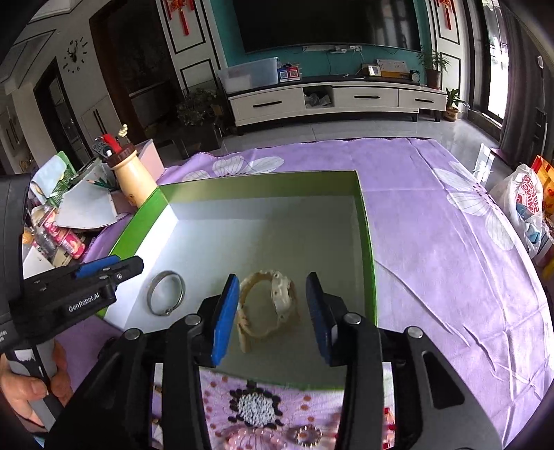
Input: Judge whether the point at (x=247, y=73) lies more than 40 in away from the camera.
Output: yes
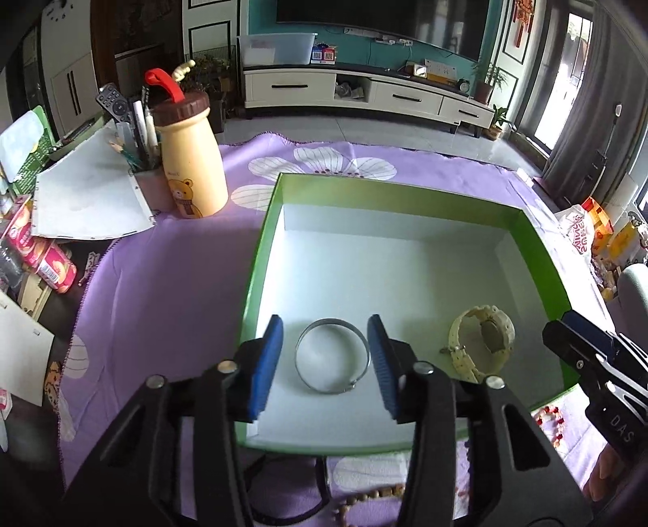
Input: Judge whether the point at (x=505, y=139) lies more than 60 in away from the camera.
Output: yes
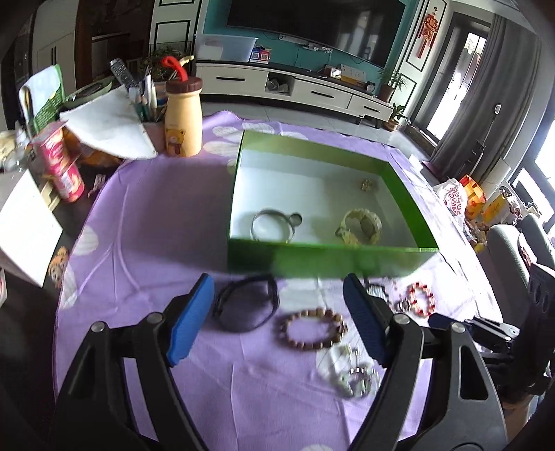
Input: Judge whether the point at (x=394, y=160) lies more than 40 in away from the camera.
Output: no
